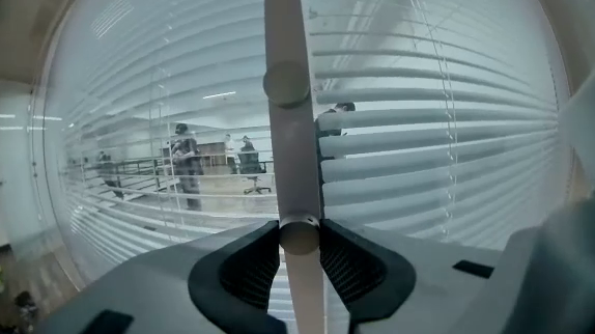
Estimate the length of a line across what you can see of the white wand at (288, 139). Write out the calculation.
Physical size ≈ 2.7 cm
Opposite edges: (272, 141), (315, 137)
Size in pixels = √((315 - 272)² + (141 - 137)²) = 43 px
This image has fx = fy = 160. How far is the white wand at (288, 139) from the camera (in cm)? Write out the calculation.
Distance from the camera = focal length · physical size / size in pixels = 160 · 2.7 / 43 = 10.0 cm
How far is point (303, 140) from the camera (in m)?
0.095
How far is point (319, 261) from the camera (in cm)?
9.4
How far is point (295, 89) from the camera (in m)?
0.088
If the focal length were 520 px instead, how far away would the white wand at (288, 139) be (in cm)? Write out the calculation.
Distance from the camera = focal length · physical size / size in pixels = 520 · 2.7 / 43 = 32.7 cm
